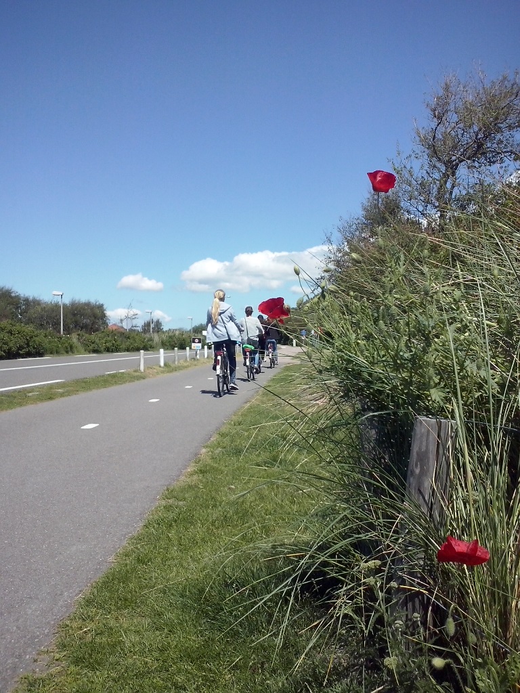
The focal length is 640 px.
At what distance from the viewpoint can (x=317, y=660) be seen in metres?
2.54

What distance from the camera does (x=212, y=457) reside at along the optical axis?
7.11 meters

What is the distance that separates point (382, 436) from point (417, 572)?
2.02 feet

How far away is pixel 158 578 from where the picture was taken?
3.57 metres

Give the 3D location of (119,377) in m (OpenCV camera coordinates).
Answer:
(-4.46, 1.00, 20.47)

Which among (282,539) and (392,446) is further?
(282,539)

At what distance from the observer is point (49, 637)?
3.00 meters

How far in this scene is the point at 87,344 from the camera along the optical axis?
167ft

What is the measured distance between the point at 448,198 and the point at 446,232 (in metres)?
1.09

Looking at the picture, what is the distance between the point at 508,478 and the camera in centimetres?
226

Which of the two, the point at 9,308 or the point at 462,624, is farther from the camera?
the point at 9,308

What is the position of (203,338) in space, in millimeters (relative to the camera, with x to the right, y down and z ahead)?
(-3655, -503, 41688)

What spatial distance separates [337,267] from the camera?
11.4 feet

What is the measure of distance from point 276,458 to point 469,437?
12.7ft

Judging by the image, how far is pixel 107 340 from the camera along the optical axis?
52.9 metres

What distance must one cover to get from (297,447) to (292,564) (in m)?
0.57

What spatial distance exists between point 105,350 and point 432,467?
51.6m

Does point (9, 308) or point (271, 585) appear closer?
point (271, 585)

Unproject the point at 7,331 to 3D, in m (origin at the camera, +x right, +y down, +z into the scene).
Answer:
(-13.93, -0.80, 35.53)

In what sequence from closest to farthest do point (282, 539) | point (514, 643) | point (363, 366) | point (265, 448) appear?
point (514, 643) → point (363, 366) → point (282, 539) → point (265, 448)

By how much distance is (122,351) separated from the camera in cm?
5438

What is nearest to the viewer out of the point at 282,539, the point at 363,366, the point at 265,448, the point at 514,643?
the point at 514,643

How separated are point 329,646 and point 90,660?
101 cm
